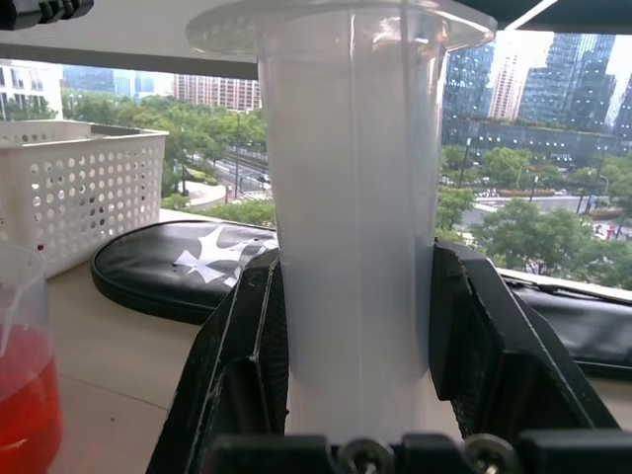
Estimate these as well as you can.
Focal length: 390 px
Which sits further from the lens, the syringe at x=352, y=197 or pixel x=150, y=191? pixel x=150, y=191
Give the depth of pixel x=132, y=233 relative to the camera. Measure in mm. The camera is 429 mm from pixel x=132, y=233.
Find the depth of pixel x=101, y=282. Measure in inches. Looks like 13.4 in.
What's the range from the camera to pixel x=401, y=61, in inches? Depth: 2.7 in.
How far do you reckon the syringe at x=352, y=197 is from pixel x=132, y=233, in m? ~0.410 m
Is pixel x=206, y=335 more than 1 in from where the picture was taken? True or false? true
